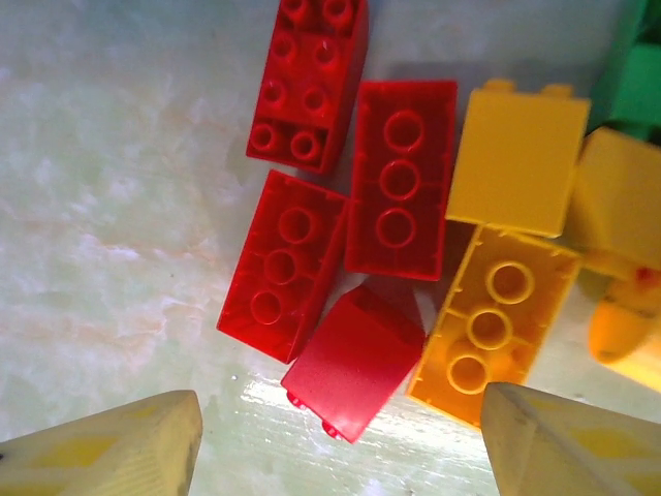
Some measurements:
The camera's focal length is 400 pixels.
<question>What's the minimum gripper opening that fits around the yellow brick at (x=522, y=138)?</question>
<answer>3.1 cm.</answer>
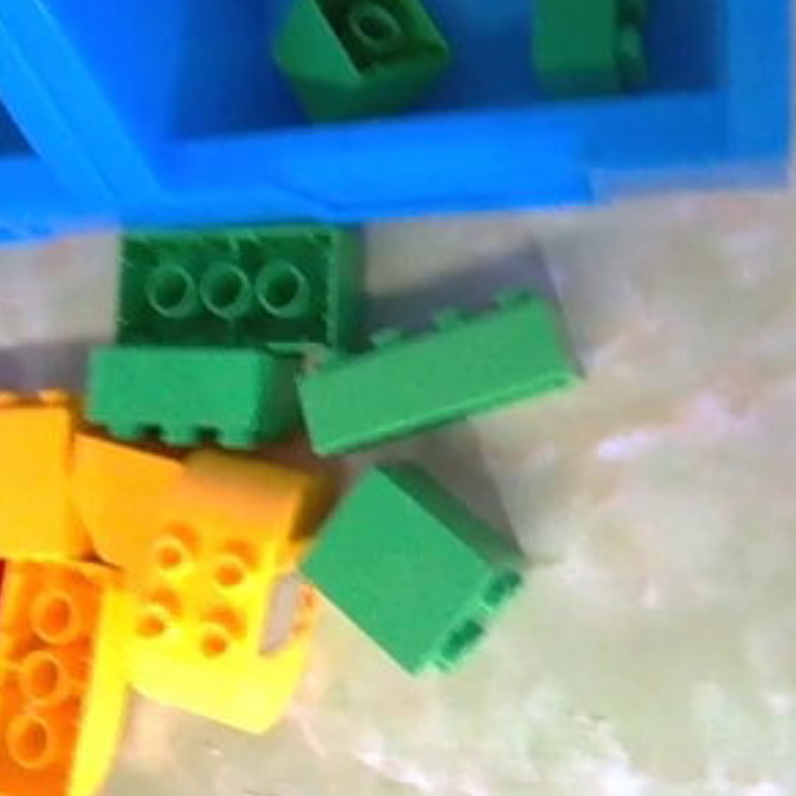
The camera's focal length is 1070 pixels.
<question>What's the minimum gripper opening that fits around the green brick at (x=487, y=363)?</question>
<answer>2.0 cm.</answer>
